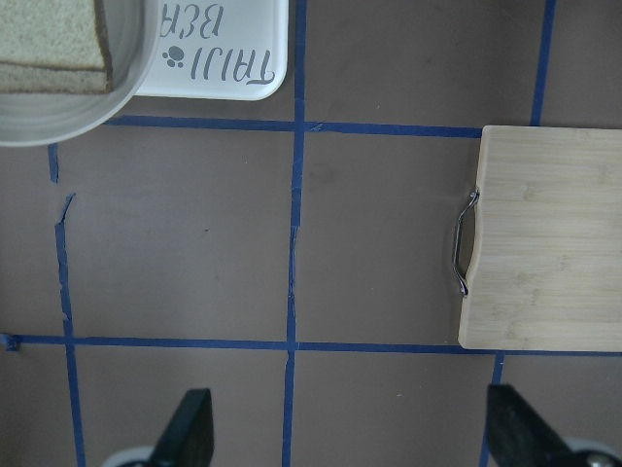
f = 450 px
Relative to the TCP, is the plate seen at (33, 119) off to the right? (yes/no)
No.
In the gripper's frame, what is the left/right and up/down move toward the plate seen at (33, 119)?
21.6 centimeters to the left / 12.6 centimeters up.
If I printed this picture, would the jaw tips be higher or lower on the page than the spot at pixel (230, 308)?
Lower.
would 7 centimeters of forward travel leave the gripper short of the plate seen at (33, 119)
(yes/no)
Yes.
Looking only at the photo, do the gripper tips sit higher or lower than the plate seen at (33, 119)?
Lower.
